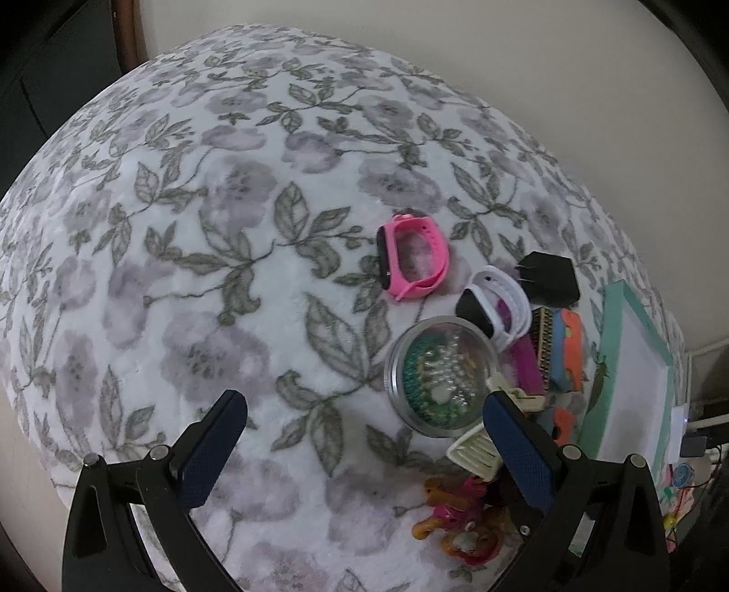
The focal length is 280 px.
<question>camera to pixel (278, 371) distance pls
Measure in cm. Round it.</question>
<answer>16 cm</answer>
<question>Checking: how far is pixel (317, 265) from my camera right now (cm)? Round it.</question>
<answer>18 cm</answer>
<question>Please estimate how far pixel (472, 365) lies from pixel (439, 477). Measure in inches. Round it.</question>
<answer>3 in</answer>
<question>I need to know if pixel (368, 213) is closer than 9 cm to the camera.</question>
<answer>No</answer>
